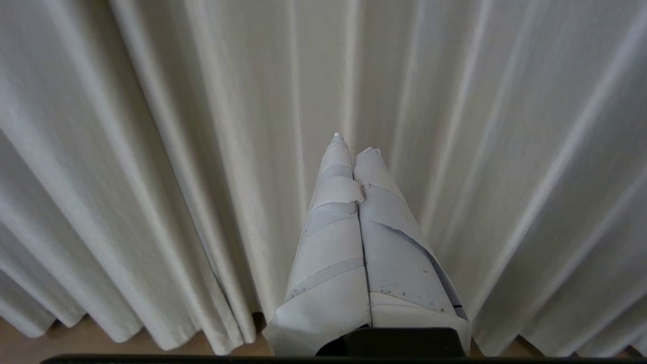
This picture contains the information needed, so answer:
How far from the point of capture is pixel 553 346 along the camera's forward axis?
105.6 cm

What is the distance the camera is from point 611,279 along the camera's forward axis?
840 millimetres

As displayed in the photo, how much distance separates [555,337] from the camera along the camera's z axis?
1.041 meters

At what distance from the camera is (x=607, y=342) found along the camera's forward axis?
101.9cm

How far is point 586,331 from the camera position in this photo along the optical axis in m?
0.962
